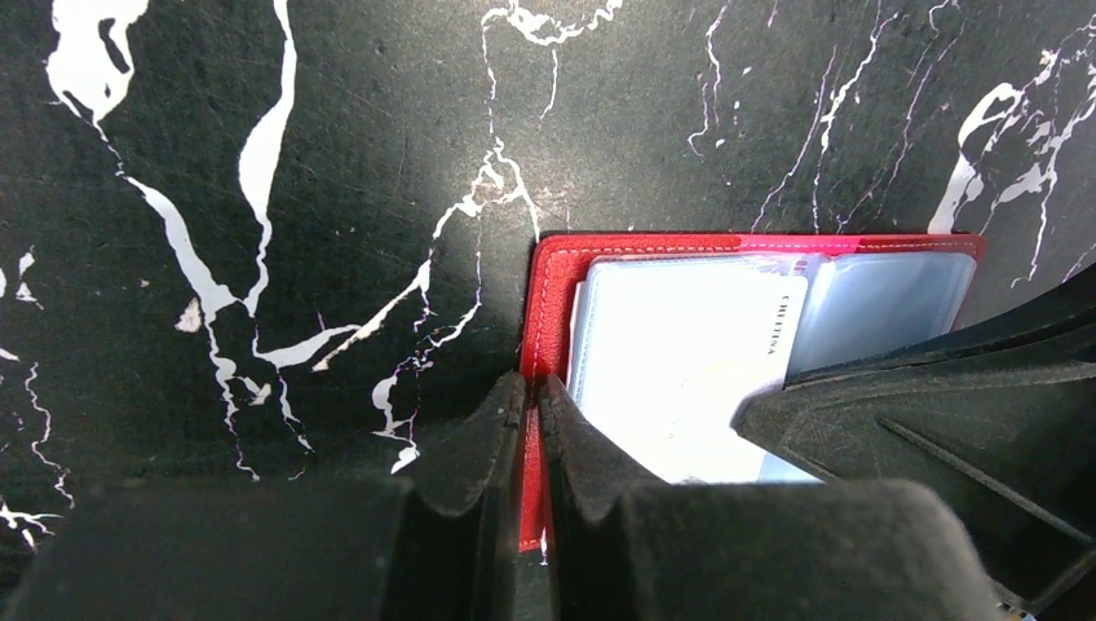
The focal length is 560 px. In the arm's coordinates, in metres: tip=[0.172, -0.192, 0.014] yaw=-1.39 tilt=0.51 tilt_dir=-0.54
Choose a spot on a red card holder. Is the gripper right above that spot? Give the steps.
Red card holder: pixel (565, 252)
Where the gripper would land: (527, 379)
Offset right in the picture ≈ 0.009 m
Offset up in the picture ≈ 0.036 m
Picture right, in the arm's axes = (cos(yaw), sin(yaw)) = (cos(-1.39), sin(-1.39)) = (0.180, -0.984)
Picture up, in the arm's axes = (-sin(yaw), cos(yaw)) = (0.984, 0.180)
Move = offset right × picture right + offset up × picture up = 0.009 × (0.180, -0.984) + 0.036 × (0.984, 0.180) = (0.037, -0.002) m
Target = tip + move = (0.172, -0.192) + (0.037, -0.002) = (0.209, -0.194) m
Distance to move = √(0.037² + (-0.002)²) = 0.037 m
Lined up (within 0.02 m)? 0.037 ≥ 0.02, so no
